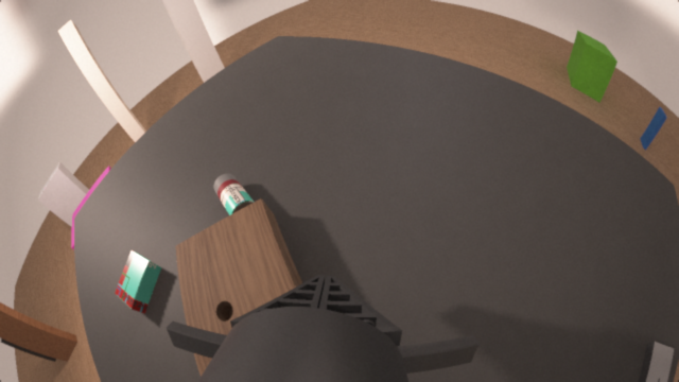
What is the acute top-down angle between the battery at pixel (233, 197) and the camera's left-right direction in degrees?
47°

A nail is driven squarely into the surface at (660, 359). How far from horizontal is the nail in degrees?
90°

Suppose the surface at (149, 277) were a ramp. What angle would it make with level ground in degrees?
89°

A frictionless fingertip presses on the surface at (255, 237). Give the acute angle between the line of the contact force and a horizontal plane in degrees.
90°

